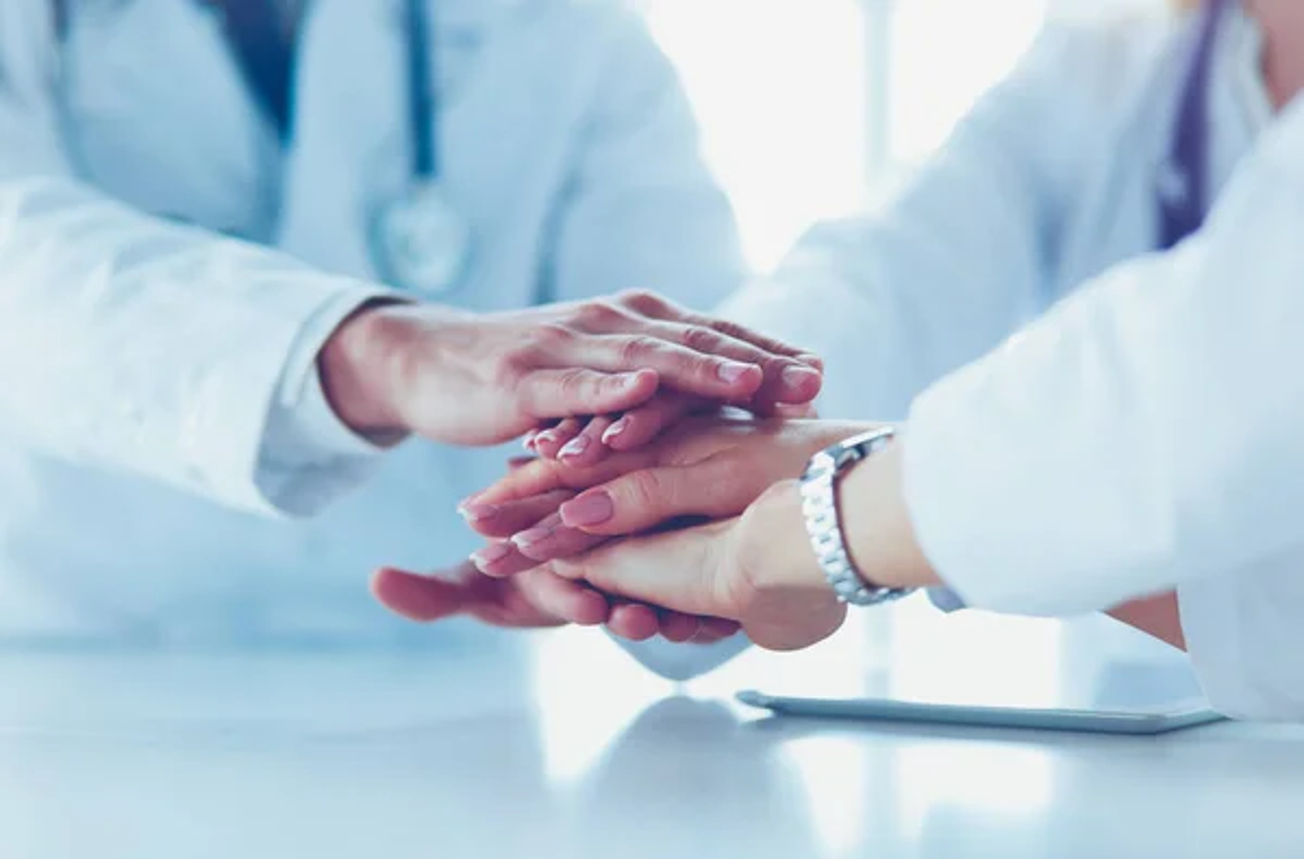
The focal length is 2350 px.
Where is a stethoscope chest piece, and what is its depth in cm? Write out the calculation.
Location: (422, 240)
Endpoints: (416, 183), (429, 294)
Apparent size = sqrt((429 - 416)**2 + (294 - 183)**2) = 112 px
True size ~ 6.0 cm
Distance from the camera = focal length * true size / apparent size = 2350 * 6.0 / 112 = 125.9 cm
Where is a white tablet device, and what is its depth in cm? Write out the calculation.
Location: (992, 677)
Endpoints: (740, 677), (1196, 681)
Apparent size = sqrt((1196 - 740)**2 + (681 - 677)**2) = 456 px
True size ~ 20.5 cm
Distance from the camera = focal length * true size / apparent size = 2350 * 20.5 / 456 = 105.6 cm
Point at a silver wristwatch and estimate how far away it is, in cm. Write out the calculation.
Location: (831, 523)
Endpoints: (835, 444), (850, 603)
Apparent size = sqrt((850 - 835)**2 + (603 - 444)**2) = 160 px
True size ~ 5.8 cm
Distance from the camera = focal length * true size / apparent size = 2350 * 5.8 / 160 = 85.2 cm
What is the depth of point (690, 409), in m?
1.082
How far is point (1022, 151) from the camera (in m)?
1.588
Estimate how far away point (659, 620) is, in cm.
102.0
